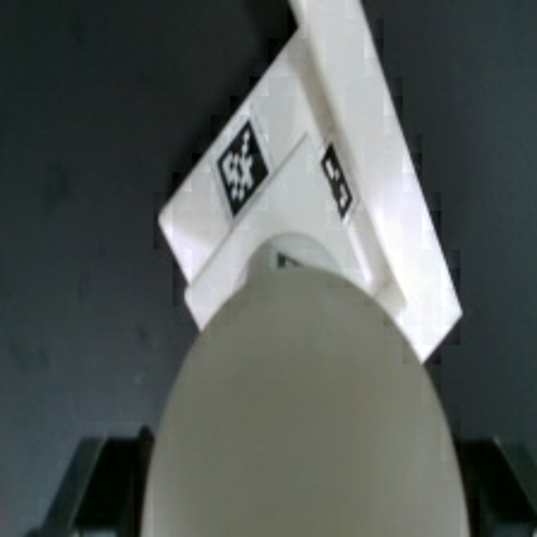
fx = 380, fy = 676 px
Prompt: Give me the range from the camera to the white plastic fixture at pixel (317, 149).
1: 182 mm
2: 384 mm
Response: 1: 182 mm

